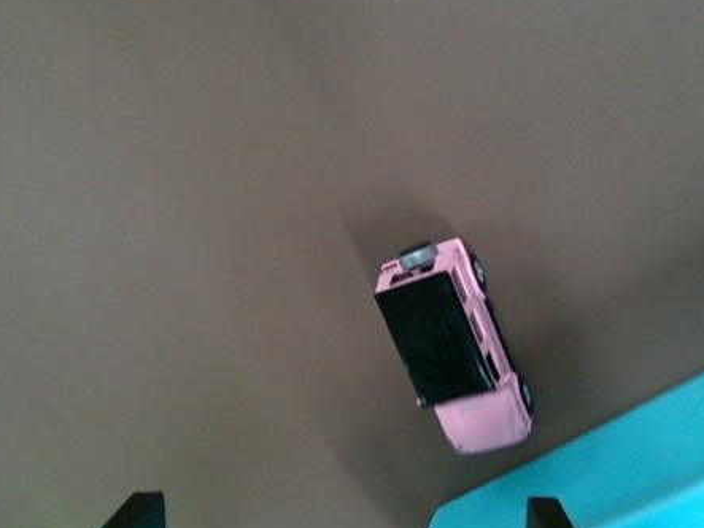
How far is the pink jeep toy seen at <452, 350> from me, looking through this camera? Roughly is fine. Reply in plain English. Depth: 0.32 m.
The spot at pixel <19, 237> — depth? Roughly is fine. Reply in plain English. It's about 0.44 m away.
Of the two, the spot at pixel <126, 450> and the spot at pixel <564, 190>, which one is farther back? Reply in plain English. That's the spot at pixel <126, 450>.
